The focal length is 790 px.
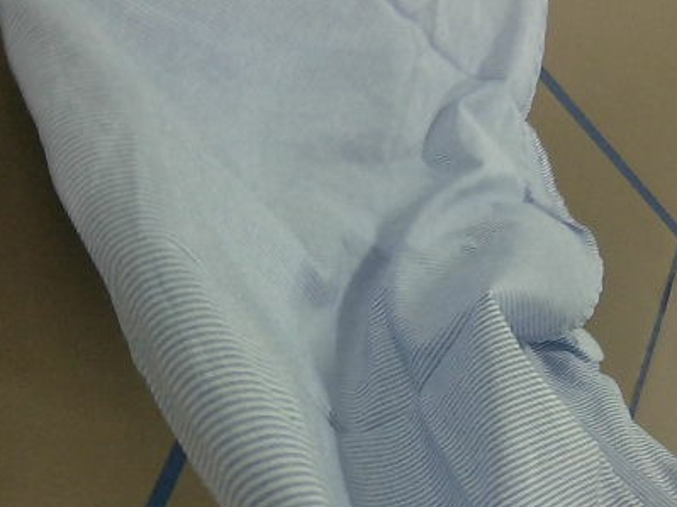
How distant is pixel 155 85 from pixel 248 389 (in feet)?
0.594

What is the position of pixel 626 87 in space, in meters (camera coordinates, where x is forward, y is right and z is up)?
(0.635, 0.231, 0.133)

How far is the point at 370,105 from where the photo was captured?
1.354ft

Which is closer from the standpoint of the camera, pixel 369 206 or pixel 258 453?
pixel 258 453

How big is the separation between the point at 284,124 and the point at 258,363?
0.196 metres

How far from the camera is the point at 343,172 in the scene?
0.399 metres

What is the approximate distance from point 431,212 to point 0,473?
0.235 metres

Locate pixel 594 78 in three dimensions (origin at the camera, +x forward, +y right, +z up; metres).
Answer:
(0.604, 0.194, 0.132)

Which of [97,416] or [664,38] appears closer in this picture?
[97,416]

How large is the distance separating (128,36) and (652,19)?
0.482 metres

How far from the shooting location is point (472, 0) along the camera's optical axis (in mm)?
476

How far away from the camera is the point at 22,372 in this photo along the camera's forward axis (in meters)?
0.332

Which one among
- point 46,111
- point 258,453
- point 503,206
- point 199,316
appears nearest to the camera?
point 258,453

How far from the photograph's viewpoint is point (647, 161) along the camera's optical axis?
25.91 inches

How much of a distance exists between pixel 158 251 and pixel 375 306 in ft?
0.539

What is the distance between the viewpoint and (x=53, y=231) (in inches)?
13.43

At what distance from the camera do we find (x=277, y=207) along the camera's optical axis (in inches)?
14.69

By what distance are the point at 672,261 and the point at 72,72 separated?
56.5cm

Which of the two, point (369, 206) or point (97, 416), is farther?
point (369, 206)

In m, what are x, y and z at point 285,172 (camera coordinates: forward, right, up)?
(0.379, -0.025, 0.038)

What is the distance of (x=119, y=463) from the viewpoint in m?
0.357

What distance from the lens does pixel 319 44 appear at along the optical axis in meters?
0.397

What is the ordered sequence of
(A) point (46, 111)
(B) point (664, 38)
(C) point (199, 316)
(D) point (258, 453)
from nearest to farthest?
(D) point (258, 453) < (C) point (199, 316) < (A) point (46, 111) < (B) point (664, 38)
